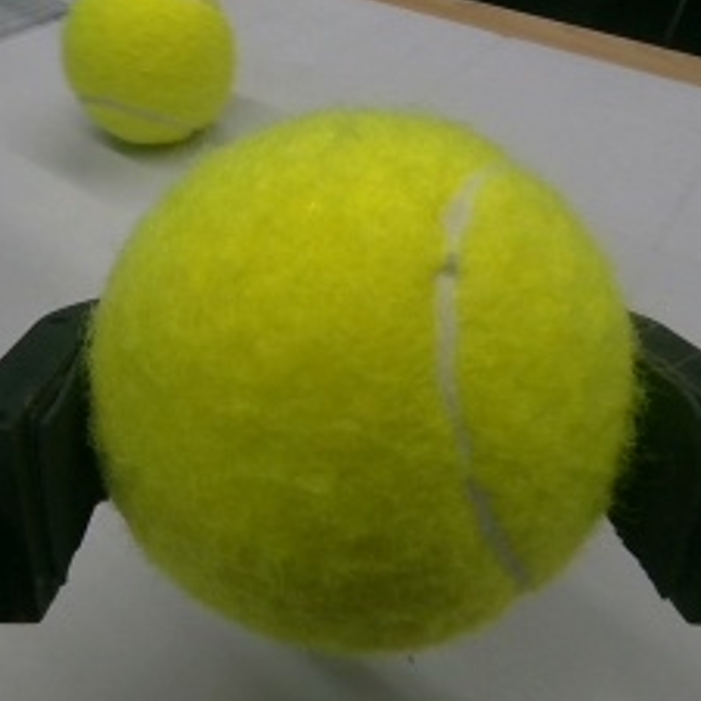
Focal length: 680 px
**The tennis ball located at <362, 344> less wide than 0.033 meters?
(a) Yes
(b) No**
(b)

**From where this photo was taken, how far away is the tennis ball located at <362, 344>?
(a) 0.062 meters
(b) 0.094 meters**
(a)

